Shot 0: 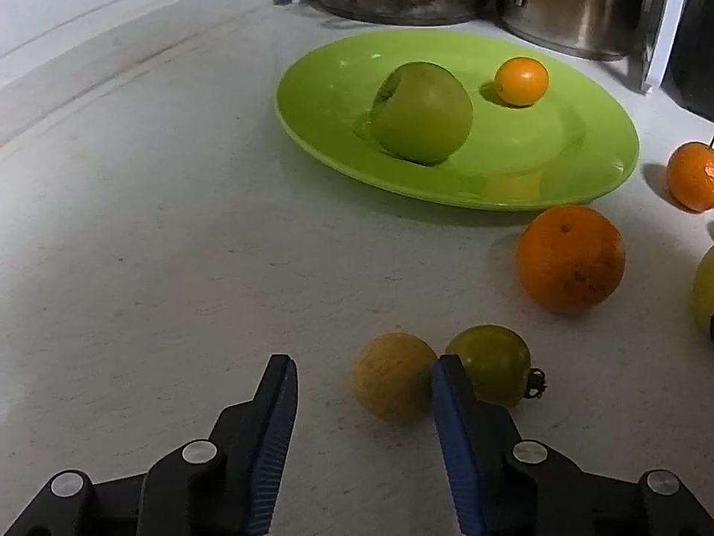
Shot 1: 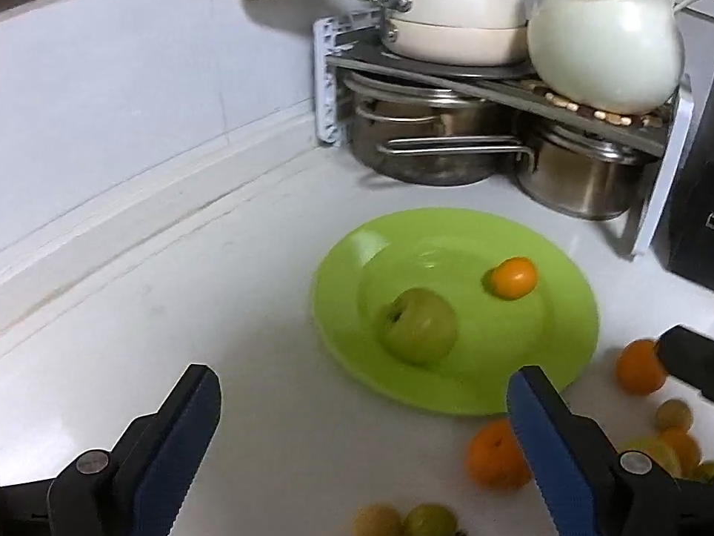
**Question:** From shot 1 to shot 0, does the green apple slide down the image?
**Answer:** no

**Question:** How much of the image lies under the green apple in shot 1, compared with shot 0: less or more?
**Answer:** less

